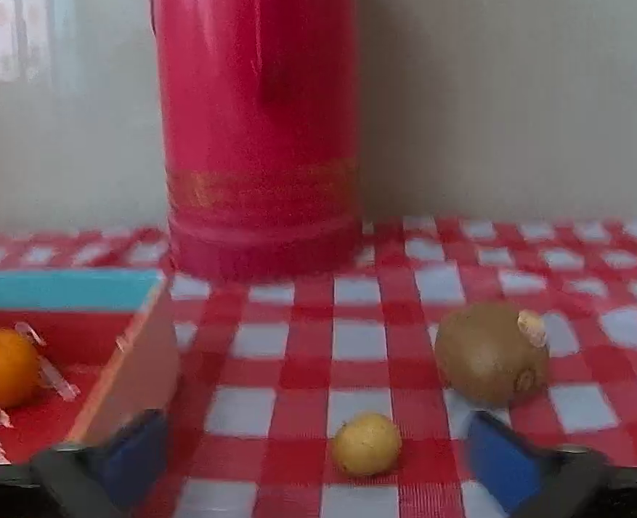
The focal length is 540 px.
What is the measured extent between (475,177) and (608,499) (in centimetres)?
43.1

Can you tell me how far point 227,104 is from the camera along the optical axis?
0.321 metres

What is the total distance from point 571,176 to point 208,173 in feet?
1.112

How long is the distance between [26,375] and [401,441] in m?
0.179

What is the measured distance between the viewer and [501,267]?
0.370 metres

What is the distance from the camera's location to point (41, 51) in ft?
1.486

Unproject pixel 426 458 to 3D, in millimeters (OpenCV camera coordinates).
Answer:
(45, 82, 211)

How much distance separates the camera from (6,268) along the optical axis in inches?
15.74

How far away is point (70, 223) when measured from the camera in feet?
1.694

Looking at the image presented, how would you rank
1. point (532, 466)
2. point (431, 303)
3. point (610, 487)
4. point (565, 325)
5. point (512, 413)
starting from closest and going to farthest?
point (610, 487) < point (532, 466) < point (512, 413) < point (565, 325) < point (431, 303)

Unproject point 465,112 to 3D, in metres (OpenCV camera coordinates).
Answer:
(0.131, -0.132, 0.462)

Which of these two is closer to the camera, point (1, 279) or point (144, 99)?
point (1, 279)

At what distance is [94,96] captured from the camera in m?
0.469

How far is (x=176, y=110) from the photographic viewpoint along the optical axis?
0.343m

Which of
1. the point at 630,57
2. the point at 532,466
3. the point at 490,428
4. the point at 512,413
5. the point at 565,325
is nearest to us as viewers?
the point at 532,466

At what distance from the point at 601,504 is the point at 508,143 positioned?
0.436 metres

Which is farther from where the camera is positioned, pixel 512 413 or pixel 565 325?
pixel 565 325

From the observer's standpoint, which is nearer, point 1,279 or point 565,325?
point 1,279

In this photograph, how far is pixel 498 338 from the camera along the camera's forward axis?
229 mm

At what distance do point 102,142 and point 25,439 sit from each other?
342mm

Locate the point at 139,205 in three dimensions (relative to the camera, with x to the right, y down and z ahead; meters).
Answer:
(-0.173, -0.053, 0.506)

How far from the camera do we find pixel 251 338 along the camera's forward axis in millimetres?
302

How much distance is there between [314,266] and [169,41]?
18.1 centimetres
